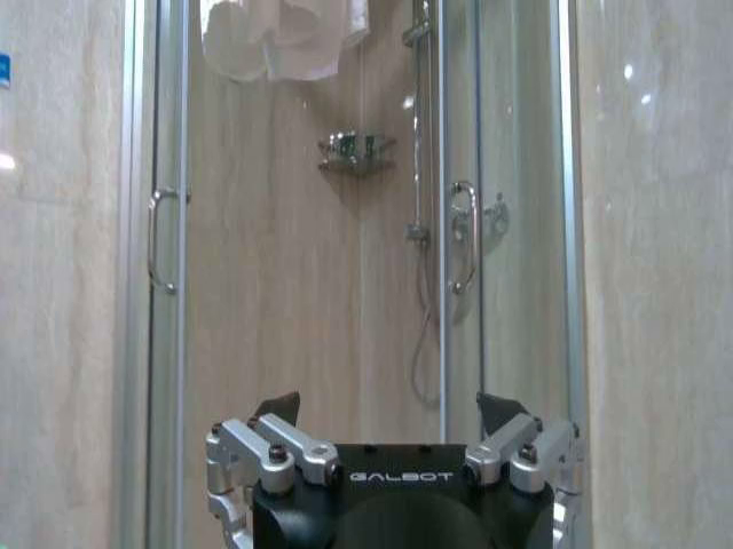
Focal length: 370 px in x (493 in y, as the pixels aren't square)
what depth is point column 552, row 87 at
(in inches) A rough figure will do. About 37 in.
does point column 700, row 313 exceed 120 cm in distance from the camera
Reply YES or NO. NO.
